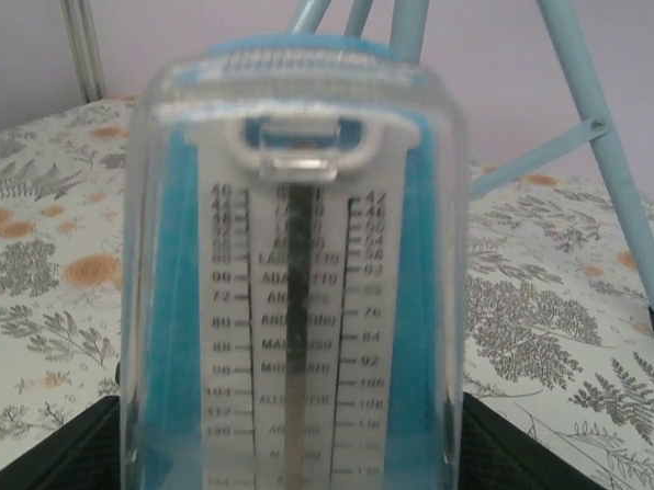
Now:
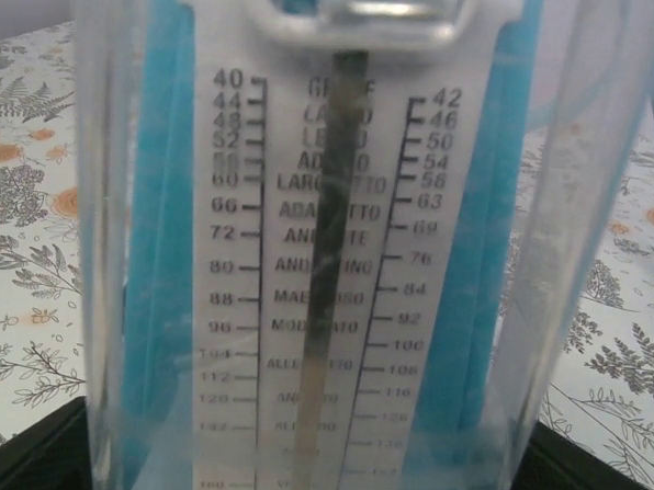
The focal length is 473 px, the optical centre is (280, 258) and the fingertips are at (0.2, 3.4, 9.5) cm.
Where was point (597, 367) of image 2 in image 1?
[580, 402]
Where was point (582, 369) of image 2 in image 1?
[566, 405]
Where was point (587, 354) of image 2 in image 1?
[570, 390]
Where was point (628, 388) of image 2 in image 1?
[610, 420]
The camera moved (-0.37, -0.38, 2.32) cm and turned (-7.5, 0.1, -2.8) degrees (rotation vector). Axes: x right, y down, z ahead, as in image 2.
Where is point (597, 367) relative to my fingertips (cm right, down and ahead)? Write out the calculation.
Same point in image 1: (580, 402)
Lens distortion: small
With the camera's turn undone = (580, 402) rotated by (7.5, -0.1, 2.8) degrees = (564, 350)
Parallax in x = 564 − 597 = -33 px
Pixels from centre = 564 − 280 = 284 px
Depth = (focal length × move right − pixels from centre × move ahead) ÷ parallax = (473 × (-0.37) − 284 × 2.32) ÷ (-33) = (-175.01 − 658.88) ÷ (-33) = -833.89 ÷ (-33) = 25.3 cm
Right of the camera ≈ 17.2 cm
Down from the camera ≈ 5.9 cm
Offset = (right, down, depth) − fingertips = (17.2, 5.9, 25.3) − (0.2, 3.4, 9.5) = (17.0, 2.5, 15.8) cm
Is that point where the fingertips would close? no
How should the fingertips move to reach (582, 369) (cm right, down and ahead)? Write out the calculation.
Same point in image 1: (566, 405)
Lens distortion: small
With the camera's turn undone = (566, 405) rotated by (7.5, -0.1, 2.8) degrees = (550, 352)
Parallax in x = 550 − 582 = -32 px
Pixels from centre = 550 − 280 = 270 px
Depth = (focal length × move right − pixels from centre × move ahead) ÷ parallax = (473 × (-0.37) − 270 × 2.32) ÷ (-32) = (-175.01 − 626.4) ÷ (-32) = -801.41 ÷ (-32) = 25.0 cm
Right of the camera ≈ 16.1 cm
Down from the camera ≈ 6.0 cm
Offset = (right, down, depth) − fingertips = (16.1, 6.0, 25.0) − (0.2, 3.4, 9.5) = (15.9, 2.6, 15.5) cm
Is that point where the fingertips would close? no
